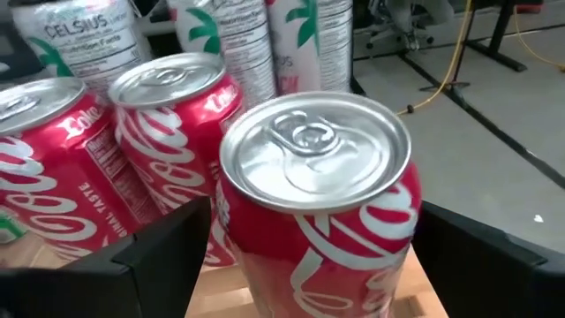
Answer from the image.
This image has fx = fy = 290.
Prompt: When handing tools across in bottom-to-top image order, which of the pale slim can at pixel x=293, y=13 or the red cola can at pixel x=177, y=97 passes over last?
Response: the pale slim can

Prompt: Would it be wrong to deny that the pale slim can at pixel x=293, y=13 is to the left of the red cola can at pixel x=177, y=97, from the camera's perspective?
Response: no

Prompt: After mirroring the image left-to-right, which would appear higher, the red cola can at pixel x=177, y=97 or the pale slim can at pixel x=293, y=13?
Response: the pale slim can

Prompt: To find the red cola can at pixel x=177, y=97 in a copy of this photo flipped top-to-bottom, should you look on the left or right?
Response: left

